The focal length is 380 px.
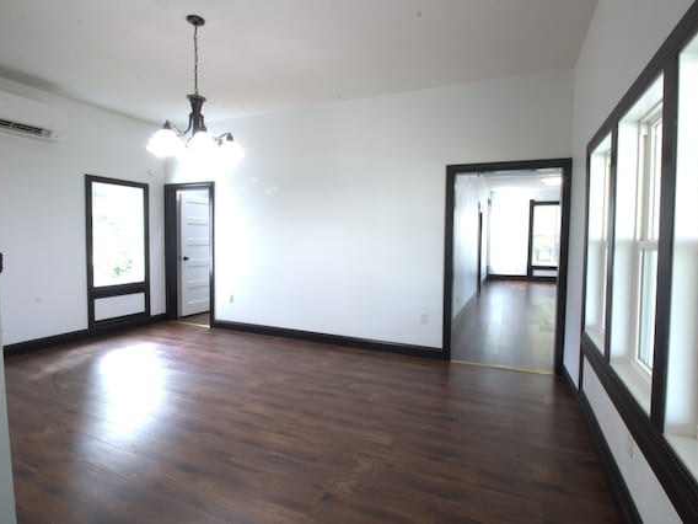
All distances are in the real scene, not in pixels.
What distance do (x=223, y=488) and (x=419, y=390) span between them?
186 centimetres

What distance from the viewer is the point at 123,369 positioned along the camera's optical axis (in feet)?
13.1

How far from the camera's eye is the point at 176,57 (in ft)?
11.6

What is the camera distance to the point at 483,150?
3.96 metres

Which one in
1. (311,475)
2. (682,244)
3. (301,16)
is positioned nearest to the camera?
(682,244)

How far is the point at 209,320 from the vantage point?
5.98 meters

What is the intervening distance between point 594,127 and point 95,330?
238 inches

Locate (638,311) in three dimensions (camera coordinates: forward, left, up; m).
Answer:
(2.06, -1.62, -0.28)

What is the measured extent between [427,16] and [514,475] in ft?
10.3

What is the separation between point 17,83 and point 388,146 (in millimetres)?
4109

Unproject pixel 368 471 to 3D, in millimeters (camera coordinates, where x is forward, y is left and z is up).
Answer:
(2231, -117, -1236)

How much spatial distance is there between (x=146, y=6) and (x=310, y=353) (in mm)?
3509

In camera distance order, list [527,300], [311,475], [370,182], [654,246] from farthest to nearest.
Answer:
[527,300] > [370,182] > [311,475] > [654,246]

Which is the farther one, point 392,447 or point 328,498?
point 392,447

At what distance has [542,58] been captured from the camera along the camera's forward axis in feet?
11.1

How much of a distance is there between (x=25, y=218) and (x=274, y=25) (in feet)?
12.0

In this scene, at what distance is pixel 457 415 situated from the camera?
2929 millimetres

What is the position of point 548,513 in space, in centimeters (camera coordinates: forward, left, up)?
(186, -100, -126)

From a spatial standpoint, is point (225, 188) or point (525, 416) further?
point (225, 188)

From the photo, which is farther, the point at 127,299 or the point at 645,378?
the point at 127,299

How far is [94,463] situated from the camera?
7.72 ft

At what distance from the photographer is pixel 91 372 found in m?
3.90

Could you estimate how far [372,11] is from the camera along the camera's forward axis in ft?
9.01
